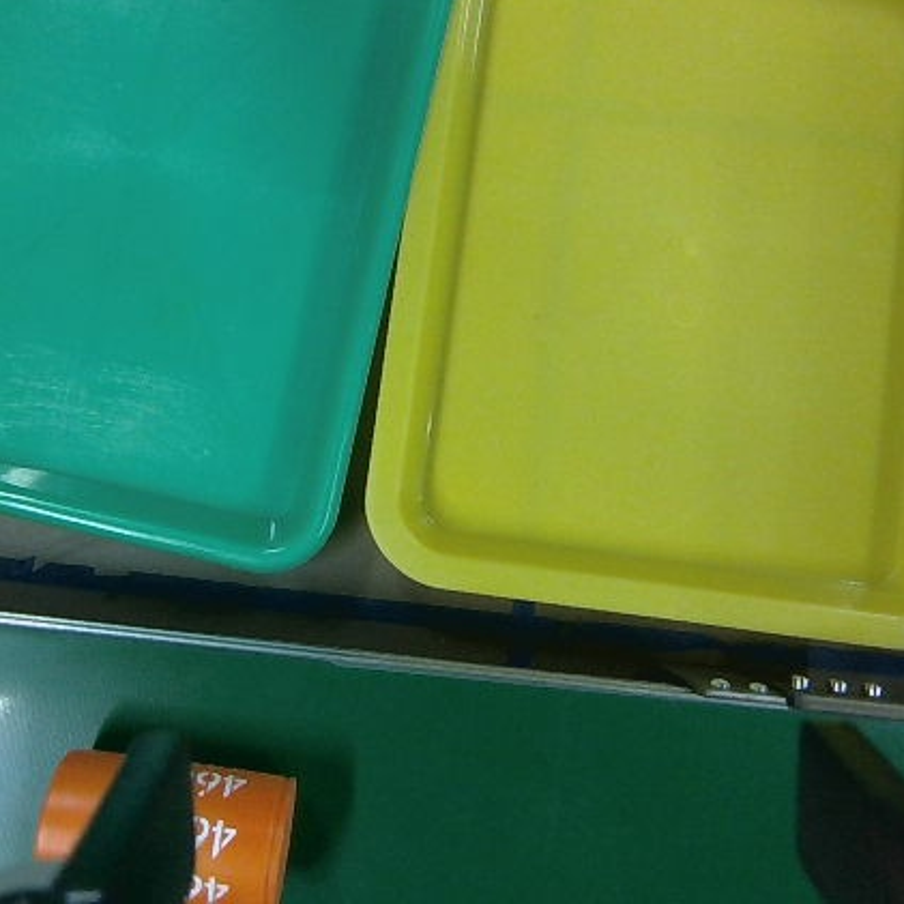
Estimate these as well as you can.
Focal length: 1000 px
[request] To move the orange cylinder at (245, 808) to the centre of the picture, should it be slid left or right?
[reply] Right
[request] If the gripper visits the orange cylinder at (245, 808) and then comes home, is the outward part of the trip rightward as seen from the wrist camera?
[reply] No
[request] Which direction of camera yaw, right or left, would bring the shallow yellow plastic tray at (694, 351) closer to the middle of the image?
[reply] Right
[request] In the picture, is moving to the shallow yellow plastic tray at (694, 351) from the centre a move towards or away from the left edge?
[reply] Away from
